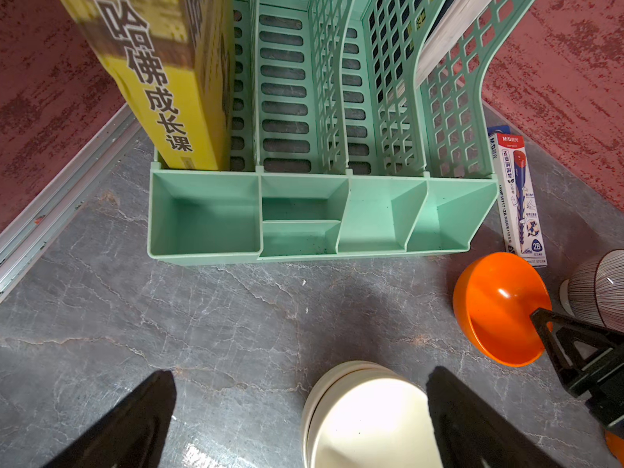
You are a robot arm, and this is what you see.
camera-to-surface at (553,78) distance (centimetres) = 37.9
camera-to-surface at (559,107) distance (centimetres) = 40.5
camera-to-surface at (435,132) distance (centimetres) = 35.6
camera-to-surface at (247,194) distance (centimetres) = 25.8
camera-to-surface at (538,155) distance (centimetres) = 42.7
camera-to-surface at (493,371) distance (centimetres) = 34.5
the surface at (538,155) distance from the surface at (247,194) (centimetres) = 45.6
